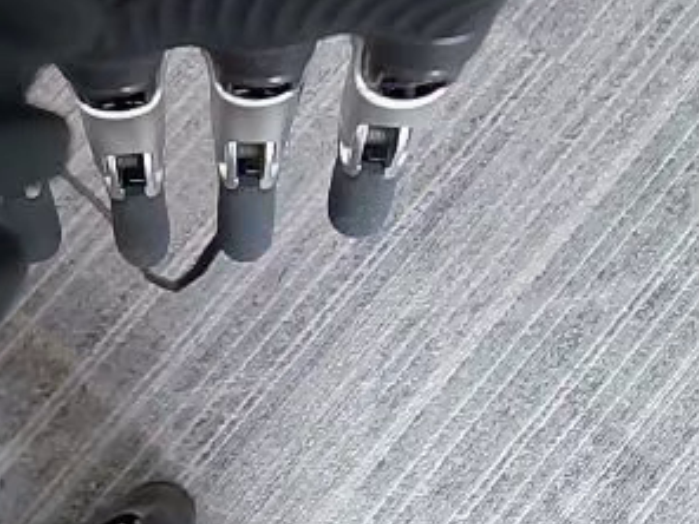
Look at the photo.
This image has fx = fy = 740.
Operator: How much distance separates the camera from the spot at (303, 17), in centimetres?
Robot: 8.1 centimetres
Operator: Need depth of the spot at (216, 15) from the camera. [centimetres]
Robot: 7.6 centimetres
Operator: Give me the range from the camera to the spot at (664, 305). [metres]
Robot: 0.684 metres
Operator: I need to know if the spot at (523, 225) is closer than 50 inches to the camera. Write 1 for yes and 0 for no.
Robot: 1
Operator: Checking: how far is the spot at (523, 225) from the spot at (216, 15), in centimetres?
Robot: 59.6 centimetres
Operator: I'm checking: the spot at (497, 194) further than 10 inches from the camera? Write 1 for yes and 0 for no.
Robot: 1
